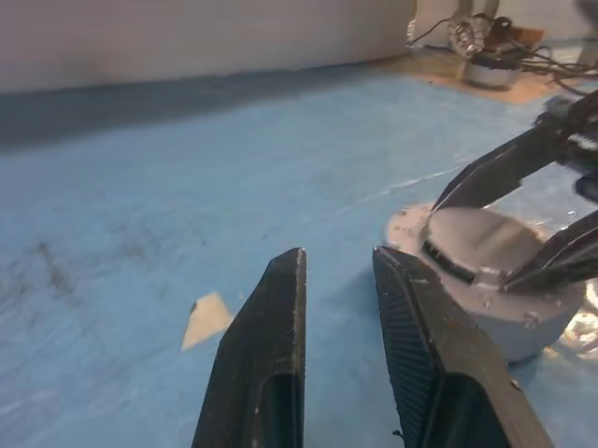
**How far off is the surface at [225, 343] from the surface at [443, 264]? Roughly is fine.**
13 cm

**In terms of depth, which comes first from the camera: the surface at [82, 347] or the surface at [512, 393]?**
The surface at [512, 393]

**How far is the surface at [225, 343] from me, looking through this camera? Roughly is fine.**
7 cm

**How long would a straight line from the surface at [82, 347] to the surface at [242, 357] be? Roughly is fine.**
14 cm

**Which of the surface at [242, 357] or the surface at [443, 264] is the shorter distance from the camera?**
The surface at [242, 357]

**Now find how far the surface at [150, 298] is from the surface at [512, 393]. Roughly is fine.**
17 cm

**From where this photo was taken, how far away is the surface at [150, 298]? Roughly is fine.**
19 cm

